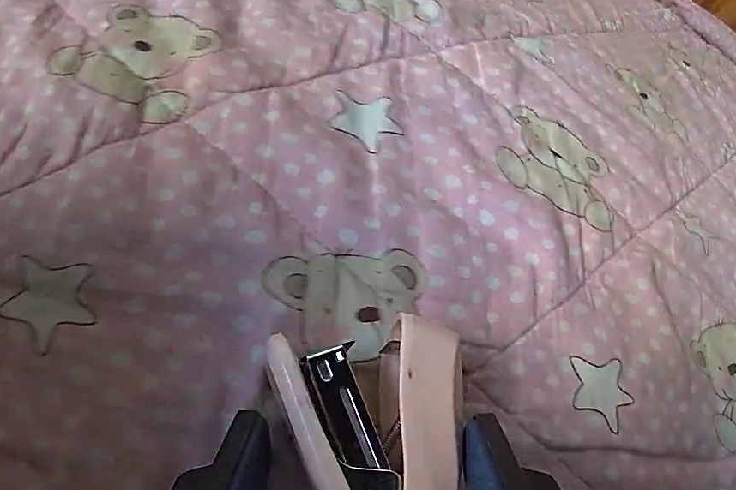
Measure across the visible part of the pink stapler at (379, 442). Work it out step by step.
Real span ≈ 3.7 cm
Endpoints: (301, 455), (458, 429)
Span in the image = √((458 − 301)² + (455 − 429)²) = 159 px
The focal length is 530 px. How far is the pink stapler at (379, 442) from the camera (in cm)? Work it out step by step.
Distance from the camera = focal length × real span / span in the image = 530 × 3.7 / 159 = 12.3 cm
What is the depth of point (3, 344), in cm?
11.3
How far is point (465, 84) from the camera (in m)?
0.214
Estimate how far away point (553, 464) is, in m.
0.147
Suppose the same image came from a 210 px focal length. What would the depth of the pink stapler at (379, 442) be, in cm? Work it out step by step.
Distance from the camera = focal length × real span / span in the image = 210 × 3.7 / 159 = 4.9 cm
